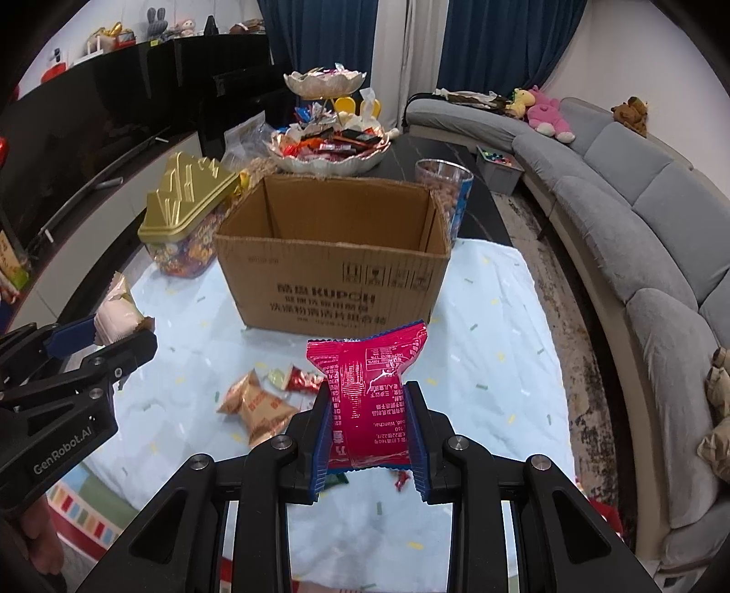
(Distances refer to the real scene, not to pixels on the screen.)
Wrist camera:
### How far from the spot at (421, 124) is the spot at (346, 102)?
72.5 centimeters

### what is distance of the spot at (235, 432) to the camera
27.1 centimeters

### Which is farther out, the spot at (262, 229) or the spot at (421, 124)?
The spot at (421, 124)

### Is the spot at (412, 78) farther from the camera than the spot at (202, 307)?
Yes

### Is the spot at (346, 102) nearer the camera than the spot at (261, 193), or is it the reverse?
The spot at (261, 193)

